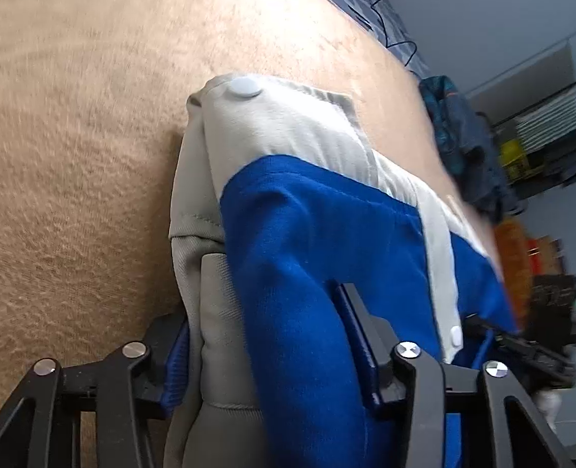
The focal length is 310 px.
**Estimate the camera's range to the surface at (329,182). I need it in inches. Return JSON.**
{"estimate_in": 4.4}

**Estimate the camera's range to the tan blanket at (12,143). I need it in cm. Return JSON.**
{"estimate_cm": 7.9}

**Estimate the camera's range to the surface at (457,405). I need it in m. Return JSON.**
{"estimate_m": 0.068}

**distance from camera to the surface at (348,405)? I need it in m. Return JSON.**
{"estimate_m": 0.073}

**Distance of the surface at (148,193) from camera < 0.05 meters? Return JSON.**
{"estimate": false}

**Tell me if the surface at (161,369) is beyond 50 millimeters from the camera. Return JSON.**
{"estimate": true}

